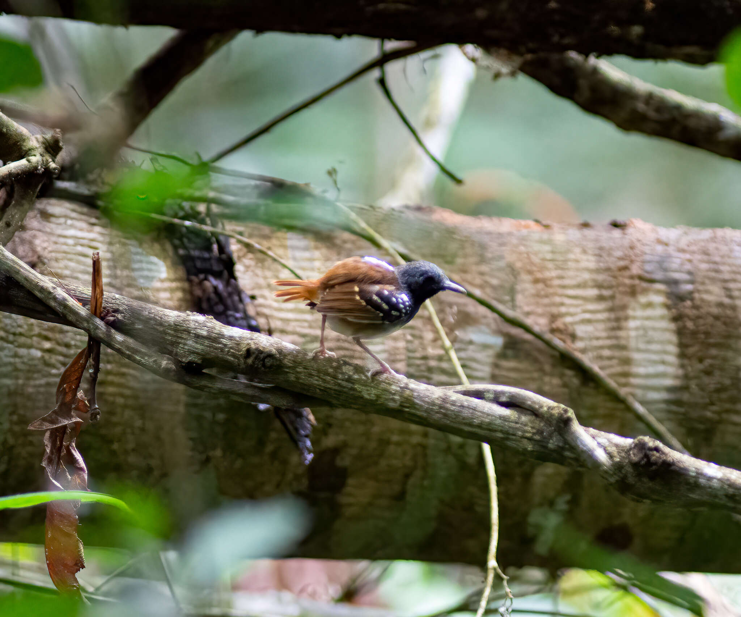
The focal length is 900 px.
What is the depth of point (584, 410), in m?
0.63
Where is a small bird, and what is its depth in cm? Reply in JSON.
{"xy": [367, 297], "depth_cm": 50.8}
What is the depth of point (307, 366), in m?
0.45
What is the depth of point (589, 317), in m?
0.65
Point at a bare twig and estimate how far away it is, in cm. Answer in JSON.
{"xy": [319, 96], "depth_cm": 75.1}
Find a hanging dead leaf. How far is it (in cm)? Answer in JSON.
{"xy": [67, 454], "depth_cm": 44.0}
